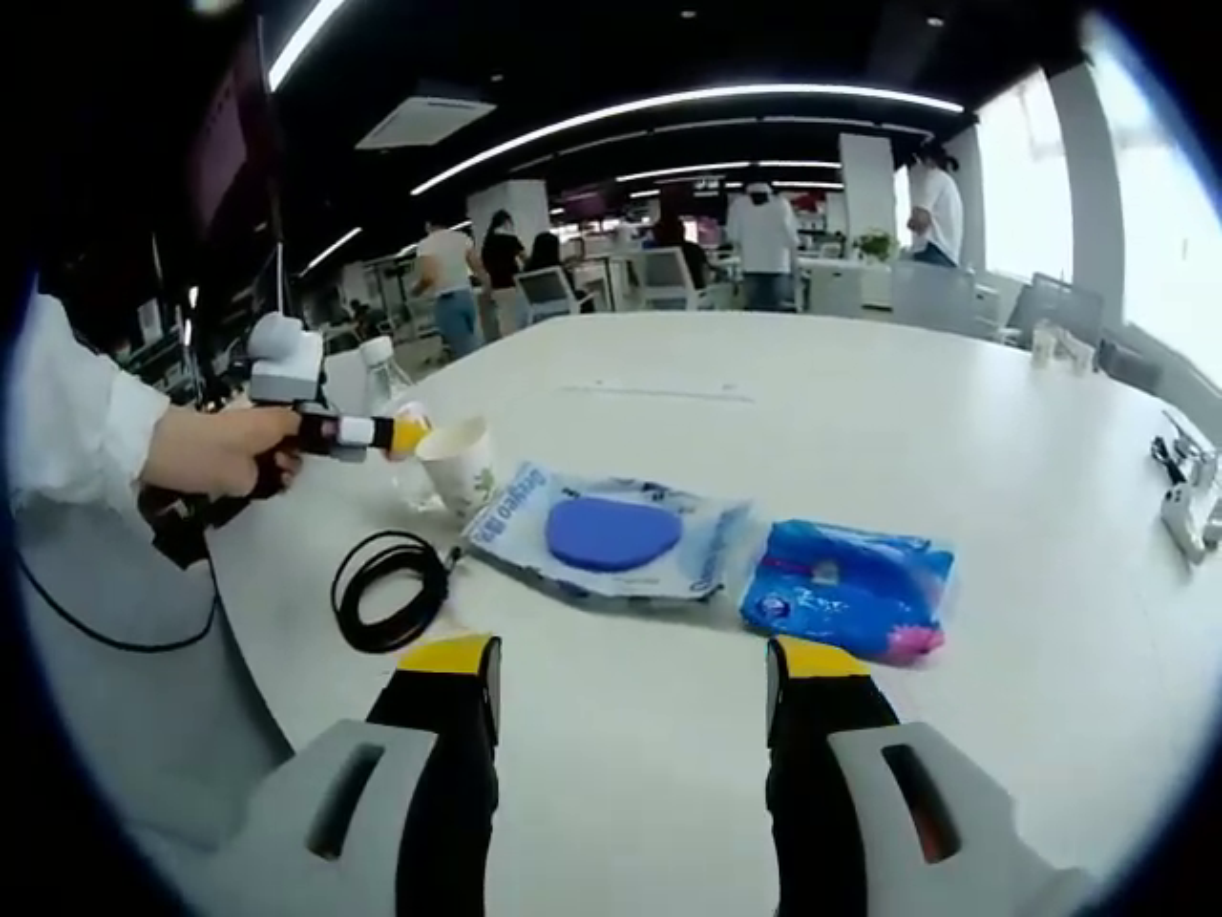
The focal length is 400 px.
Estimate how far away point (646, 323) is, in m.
0.965
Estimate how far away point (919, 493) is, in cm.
29.3
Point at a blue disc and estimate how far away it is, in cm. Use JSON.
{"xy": [604, 535], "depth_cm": 29.6}
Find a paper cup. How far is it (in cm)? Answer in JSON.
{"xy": [464, 453], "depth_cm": 30.2}
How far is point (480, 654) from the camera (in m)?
0.092
